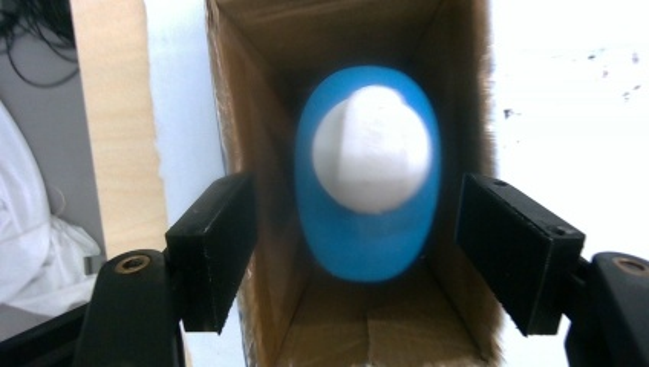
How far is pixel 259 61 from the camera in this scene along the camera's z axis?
16.5 centimetres

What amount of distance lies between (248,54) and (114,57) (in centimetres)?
24.6

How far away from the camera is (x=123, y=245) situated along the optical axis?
13.15 inches

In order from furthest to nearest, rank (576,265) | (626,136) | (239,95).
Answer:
(626,136) → (239,95) → (576,265)

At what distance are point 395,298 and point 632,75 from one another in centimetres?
26.5

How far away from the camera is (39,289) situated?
40.69 inches

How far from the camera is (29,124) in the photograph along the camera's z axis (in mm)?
1063

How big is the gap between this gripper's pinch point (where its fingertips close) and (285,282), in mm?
76

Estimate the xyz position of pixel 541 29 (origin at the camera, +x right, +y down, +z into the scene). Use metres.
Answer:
(0.173, -0.123, 0.263)

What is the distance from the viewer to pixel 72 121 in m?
1.045

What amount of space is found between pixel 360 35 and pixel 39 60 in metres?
1.318

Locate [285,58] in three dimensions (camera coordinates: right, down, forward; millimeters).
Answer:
(-21, -68, 179)

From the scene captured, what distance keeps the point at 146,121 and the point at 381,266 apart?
28.5cm

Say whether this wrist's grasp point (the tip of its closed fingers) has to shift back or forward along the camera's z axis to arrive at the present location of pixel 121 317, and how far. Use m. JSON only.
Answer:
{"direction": "back", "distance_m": 0.059}

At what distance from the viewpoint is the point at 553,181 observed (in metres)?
0.268

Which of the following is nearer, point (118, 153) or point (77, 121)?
point (118, 153)

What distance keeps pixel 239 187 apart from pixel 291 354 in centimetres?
9.6

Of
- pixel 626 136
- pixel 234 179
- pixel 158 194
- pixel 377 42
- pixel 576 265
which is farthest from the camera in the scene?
pixel 158 194

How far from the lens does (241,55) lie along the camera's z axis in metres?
0.143

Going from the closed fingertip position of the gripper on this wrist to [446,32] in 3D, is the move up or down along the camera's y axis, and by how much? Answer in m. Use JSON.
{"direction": "up", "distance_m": 0.072}

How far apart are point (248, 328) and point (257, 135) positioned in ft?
0.270

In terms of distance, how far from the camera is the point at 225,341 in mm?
304

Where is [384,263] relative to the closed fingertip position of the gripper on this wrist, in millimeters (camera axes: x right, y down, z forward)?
(13, 23, 13)

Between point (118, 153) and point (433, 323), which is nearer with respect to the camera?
point (433, 323)

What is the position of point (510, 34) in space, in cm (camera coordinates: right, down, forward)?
(14.9, -12.1, 26.6)

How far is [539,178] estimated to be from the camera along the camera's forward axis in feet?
0.883

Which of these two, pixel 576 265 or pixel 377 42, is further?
pixel 377 42
